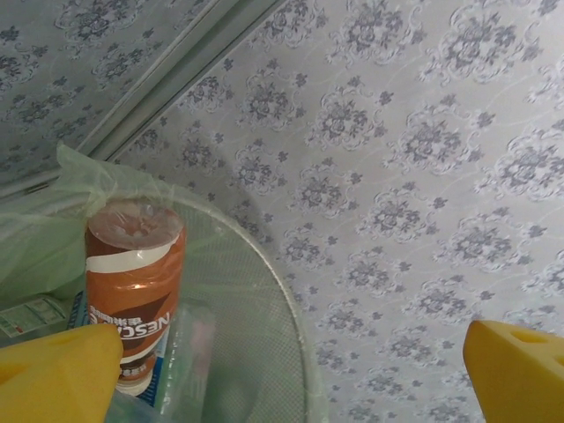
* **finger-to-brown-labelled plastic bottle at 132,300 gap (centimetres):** 14.1
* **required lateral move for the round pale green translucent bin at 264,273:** left
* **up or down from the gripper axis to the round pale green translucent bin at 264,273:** down
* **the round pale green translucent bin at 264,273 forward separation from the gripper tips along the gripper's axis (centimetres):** 18.6
